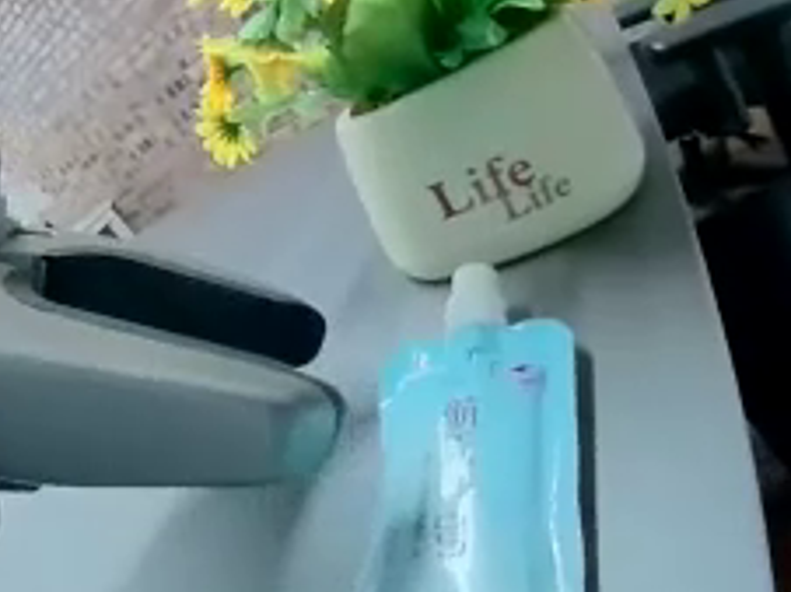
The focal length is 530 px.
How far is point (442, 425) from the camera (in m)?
0.15
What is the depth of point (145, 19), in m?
1.75
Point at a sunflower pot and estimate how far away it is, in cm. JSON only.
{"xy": [498, 180], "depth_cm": 19.1}
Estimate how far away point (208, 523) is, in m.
0.21
